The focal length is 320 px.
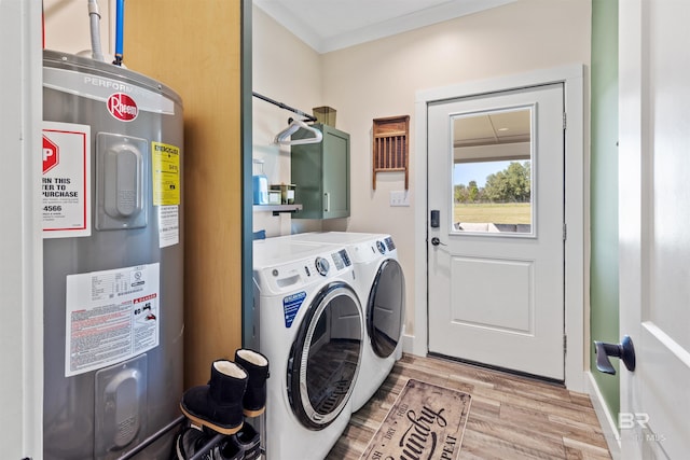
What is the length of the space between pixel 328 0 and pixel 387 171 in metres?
1.30

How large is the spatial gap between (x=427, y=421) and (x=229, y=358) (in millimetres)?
1251

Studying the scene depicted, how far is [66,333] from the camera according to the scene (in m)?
0.72

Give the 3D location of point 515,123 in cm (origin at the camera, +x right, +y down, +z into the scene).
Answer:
(120, -75, 224)

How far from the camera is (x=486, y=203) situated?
7.69 ft

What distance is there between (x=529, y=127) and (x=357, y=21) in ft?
5.07

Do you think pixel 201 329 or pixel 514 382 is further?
pixel 514 382

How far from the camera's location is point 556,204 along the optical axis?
83.1 inches

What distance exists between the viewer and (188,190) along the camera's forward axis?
1.11 meters

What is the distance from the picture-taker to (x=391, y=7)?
2354mm

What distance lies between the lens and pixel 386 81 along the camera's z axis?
2619 mm

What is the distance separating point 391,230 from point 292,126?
113 cm

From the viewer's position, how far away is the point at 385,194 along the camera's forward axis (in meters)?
2.64

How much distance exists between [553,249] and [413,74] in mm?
1646

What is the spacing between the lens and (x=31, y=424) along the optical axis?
1.20 ft

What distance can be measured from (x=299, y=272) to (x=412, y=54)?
2.11 meters

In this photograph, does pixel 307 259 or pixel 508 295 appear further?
pixel 508 295

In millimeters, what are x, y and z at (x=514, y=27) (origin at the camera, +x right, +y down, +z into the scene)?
(1162, -1388, 2180)

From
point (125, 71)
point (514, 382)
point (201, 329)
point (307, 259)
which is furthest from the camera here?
point (514, 382)

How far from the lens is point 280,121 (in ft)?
7.89

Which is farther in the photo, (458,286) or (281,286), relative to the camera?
(458,286)

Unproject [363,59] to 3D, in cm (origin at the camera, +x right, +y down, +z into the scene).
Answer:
(16, -144, 270)

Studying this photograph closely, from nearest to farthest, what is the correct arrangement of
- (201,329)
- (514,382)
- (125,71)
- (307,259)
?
(125,71)
(201,329)
(307,259)
(514,382)
